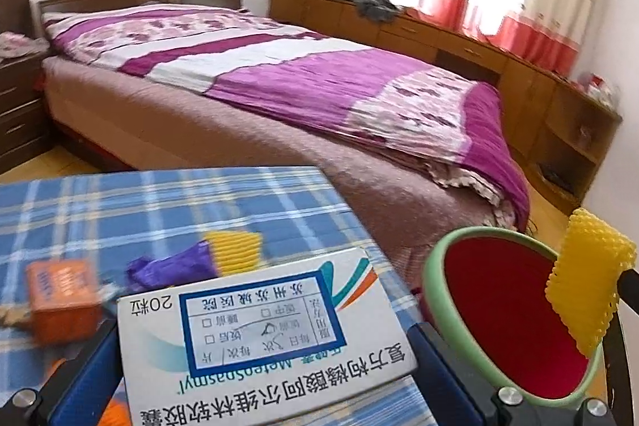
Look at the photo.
Taking the orange box near x=64, y=302 as the fixed target, in which direction, right or left, must the yellow ridged wrapper near x=235, y=251 travel within the frame?
=> left
With the orange box near x=64, y=302 as the goal, is the required motion of the blue-framed label near x=247, y=325 to the left or to the right in the image?
=> left
Is the blue-framed label near x=247, y=325 closer to the camera than the yellow ridged wrapper near x=235, y=251? Answer closer if so, farther if not.
=> closer
does moving the yellow ridged wrapper near x=235, y=251 to the orange box near x=64, y=302 mean bringing it closer to the camera or farther from the camera?
=> closer
